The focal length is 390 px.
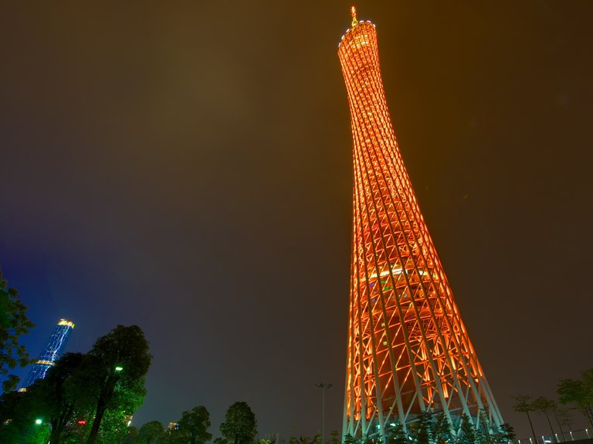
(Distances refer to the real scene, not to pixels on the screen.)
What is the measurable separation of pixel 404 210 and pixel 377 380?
11.2 m

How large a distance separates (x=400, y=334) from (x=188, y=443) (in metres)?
19.9

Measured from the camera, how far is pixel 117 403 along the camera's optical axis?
2442 cm

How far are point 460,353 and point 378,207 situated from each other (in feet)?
35.5

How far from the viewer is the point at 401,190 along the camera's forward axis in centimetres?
2765

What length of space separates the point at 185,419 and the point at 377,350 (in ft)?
62.3

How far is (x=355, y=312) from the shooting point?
2549 cm

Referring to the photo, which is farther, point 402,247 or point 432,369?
point 402,247

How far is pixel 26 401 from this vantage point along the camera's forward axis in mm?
27291

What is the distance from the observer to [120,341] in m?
25.5

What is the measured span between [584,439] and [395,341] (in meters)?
11.3

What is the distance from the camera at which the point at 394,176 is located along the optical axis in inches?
1130

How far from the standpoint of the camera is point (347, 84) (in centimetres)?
3669

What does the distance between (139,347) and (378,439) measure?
16.0 m

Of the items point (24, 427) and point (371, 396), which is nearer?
point (371, 396)

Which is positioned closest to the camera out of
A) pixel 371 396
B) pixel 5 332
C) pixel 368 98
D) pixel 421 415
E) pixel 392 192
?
pixel 5 332

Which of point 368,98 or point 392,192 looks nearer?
point 392,192

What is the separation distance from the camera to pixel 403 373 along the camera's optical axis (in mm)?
27276

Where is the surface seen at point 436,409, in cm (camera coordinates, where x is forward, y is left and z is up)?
(2091, -760, -1012)

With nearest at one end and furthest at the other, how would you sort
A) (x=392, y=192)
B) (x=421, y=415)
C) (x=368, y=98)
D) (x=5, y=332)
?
(x=5, y=332) → (x=421, y=415) → (x=392, y=192) → (x=368, y=98)

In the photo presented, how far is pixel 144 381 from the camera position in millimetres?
25677

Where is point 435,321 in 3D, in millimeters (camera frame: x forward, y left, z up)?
(21597, -7808, -5515)

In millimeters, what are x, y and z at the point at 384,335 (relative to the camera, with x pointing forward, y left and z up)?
(23942, -5451, -7000)
